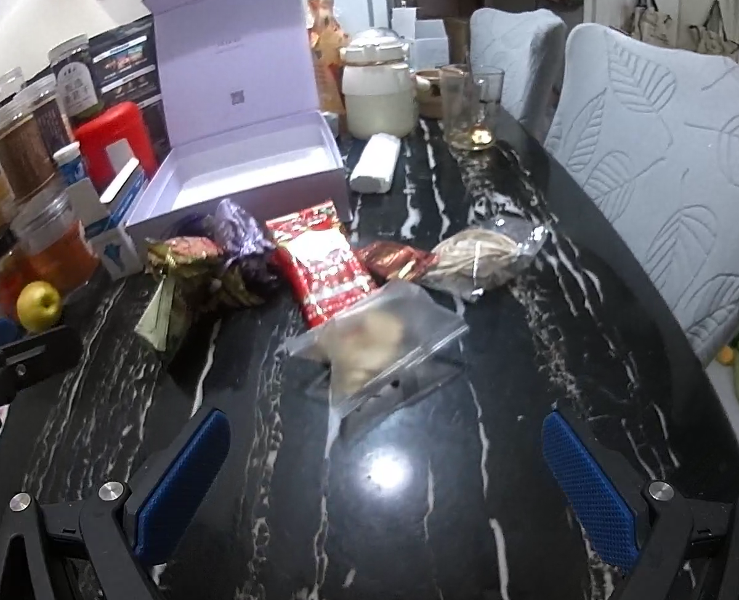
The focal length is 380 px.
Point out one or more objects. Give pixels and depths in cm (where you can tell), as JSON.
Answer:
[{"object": "red snack packet", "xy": [327, 264], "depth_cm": 27.7}, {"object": "purple bag", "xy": [237, 231], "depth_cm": 27.7}, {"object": "black marble table", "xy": [456, 522], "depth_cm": 16.3}, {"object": "clear zip bag", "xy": [382, 344]}, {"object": "open lilac box", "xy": [247, 165], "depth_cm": 49.3}, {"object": "small brown wrapper", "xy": [394, 259], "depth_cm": 28.7}]

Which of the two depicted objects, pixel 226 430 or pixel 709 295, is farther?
pixel 709 295

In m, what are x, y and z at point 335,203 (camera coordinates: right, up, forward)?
(-0.032, 0.090, 0.347)

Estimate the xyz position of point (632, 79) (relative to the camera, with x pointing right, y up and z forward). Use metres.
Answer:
(0.332, 0.283, 0.334)

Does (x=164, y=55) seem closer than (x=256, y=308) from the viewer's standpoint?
No

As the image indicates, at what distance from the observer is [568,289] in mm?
270

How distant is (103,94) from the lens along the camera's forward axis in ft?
1.24

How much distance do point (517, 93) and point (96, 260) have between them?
0.73m

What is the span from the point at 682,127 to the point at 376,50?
381 millimetres

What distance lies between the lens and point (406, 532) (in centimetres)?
16.3

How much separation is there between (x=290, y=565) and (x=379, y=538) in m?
0.05

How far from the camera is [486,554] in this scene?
14.8 cm

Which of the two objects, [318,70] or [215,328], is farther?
[318,70]

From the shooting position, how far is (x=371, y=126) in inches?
18.89

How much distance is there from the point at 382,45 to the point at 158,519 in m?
0.51

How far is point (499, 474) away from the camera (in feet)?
0.58

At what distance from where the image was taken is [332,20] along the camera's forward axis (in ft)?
1.35

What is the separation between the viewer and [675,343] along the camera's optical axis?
0.22 metres
